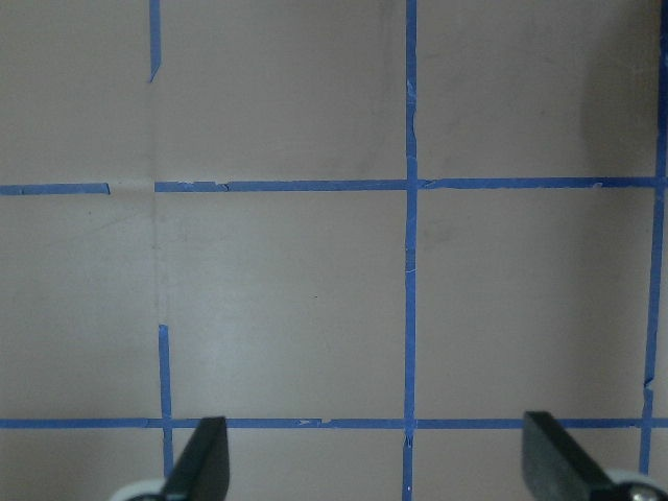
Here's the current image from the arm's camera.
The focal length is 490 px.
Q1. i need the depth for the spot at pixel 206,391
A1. 494 millimetres

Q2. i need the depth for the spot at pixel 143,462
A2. 502 millimetres

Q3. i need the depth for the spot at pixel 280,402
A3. 493 millimetres

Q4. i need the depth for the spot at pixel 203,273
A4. 482 millimetres

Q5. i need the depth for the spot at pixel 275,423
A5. 495 millimetres

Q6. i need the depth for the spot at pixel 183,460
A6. 120 millimetres

